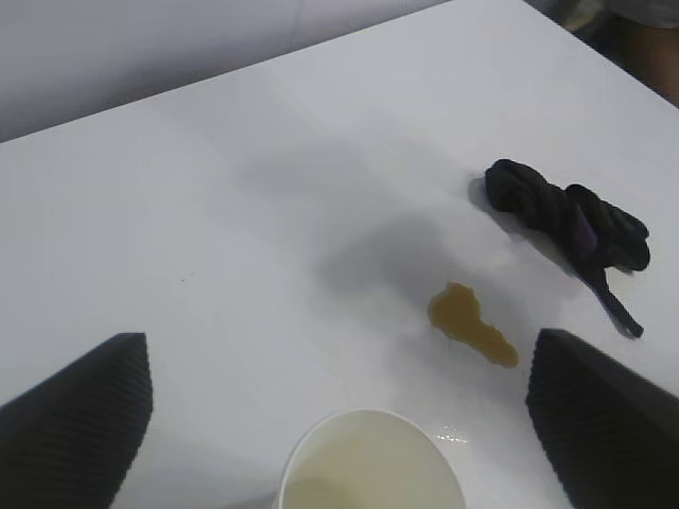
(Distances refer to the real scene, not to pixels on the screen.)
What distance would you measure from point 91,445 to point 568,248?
37.2 centimetres

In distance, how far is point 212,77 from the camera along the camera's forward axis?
0.420 meters

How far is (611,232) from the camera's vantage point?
39.6 cm

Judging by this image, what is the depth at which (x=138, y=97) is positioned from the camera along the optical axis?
0.416 meters

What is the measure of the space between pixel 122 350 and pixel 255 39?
1.289 ft

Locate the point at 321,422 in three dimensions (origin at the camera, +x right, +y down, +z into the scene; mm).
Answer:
(-9, 71, 214)

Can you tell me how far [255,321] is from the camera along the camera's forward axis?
1.017 feet

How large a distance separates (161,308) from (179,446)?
0.075 m

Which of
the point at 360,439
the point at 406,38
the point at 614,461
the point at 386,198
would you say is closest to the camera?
the point at 614,461

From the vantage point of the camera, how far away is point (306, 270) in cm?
34.2

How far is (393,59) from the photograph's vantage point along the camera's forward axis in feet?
1.661

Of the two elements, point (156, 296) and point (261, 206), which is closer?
point (156, 296)

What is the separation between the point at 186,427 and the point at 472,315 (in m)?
0.191

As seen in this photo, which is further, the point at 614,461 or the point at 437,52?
the point at 437,52

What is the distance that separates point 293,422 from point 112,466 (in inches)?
7.33

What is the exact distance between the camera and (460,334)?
348 mm

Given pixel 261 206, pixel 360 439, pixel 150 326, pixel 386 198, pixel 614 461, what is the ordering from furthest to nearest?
1. pixel 386 198
2. pixel 261 206
3. pixel 150 326
4. pixel 360 439
5. pixel 614 461

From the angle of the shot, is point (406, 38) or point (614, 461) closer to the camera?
point (614, 461)

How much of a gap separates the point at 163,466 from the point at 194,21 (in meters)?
0.302

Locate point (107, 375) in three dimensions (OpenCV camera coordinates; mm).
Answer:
(-44, 25, 101)

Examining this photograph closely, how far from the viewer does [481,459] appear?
0.304 metres

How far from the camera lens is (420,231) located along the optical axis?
39.2 centimetres

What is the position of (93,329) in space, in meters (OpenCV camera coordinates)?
(-0.128, 0.046, 0.280)
